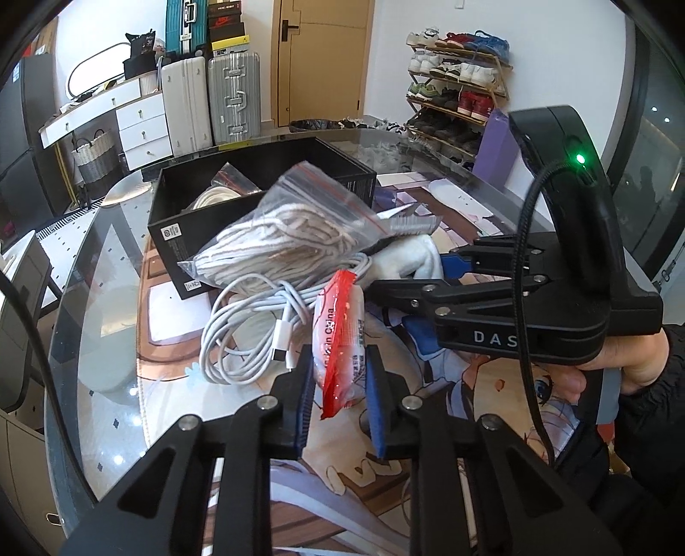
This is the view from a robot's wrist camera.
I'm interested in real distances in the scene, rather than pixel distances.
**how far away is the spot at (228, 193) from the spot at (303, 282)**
15.1 cm.

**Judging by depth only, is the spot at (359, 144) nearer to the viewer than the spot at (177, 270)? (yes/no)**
No.

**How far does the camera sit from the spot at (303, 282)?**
15.4 cm.

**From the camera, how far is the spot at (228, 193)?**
23.5 cm.

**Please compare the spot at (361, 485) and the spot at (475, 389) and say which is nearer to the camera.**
The spot at (361, 485).

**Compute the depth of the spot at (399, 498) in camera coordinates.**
10.3 cm.

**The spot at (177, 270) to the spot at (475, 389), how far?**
22.5 cm.

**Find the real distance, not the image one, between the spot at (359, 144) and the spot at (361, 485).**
57.4 cm.

